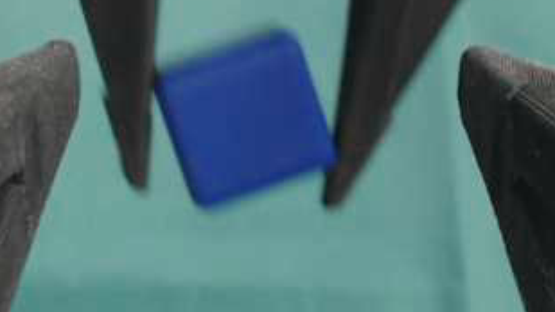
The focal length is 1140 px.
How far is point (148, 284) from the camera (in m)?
0.46
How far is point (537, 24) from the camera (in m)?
0.55
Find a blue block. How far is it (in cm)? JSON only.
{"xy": [243, 113], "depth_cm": 24.5}
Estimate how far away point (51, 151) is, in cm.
15.4
